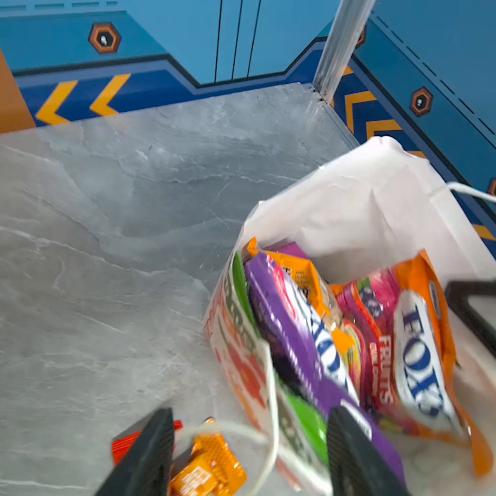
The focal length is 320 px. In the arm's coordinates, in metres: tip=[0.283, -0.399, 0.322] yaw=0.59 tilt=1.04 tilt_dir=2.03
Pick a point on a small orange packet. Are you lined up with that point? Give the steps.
Small orange packet: pixel (207, 472)
Spot straight below the gripper: (191, 449)
Offset right in the image ~ 0.017 m
Offset up in the image ~ -0.018 m
Image right, in the arm's axes = (cos(yaw), sin(yaw)) = (cos(0.59), sin(0.59)) = (0.831, 0.556)
Image up, in the arm's axes = (-sin(yaw), cos(yaw)) = (-0.556, 0.831)
Move = offset right * image right + offset up * image up = 0.017 * (0.831, 0.556) + (-0.018) * (-0.556, 0.831) = (0.024, -0.006) m
Goal = tip + move = (0.283, -0.399) + (0.024, -0.006) = (0.307, -0.405) m
Length of the move = sqrt(0.024**2 + (-0.006)**2) = 0.025 m
Lined up (within 0.02 m)? 0.025 >= 0.02, so no
